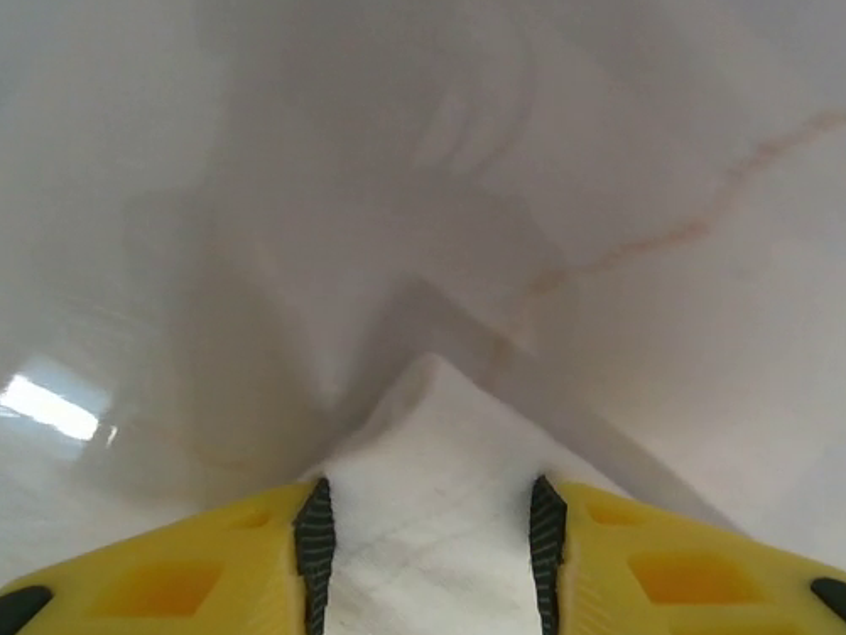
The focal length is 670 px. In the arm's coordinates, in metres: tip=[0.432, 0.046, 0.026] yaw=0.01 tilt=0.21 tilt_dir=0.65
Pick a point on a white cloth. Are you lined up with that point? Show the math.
White cloth: at (431, 588)
Spot straight below the gripper: (425, 494)
Offset right in the image ≈ 0.001 m
Offset up in the image ≈ -0.019 m
Image right, in the arm's axes = (cos(yaw), sin(yaw)) = (cos(0.01), sin(0.01)) = (1.000, 0.010)
Image up, in the arm's axes = (-sin(yaw), cos(yaw)) = (-0.010, 1.000)
Move = offset right × image right + offset up × image up = 0.001 × (1.000, 0.010) + (-0.019) × (-0.010, 1.000) = (0.001, -0.019) m
Target = tip + move = (0.432, 0.046) + (0.001, -0.019) = (0.433, 0.027) m
Length of the move = √(0.001² + (-0.019)²) = 0.019 m
Lined up (within 0.02 m)? 0.019 < 0.02, so yes
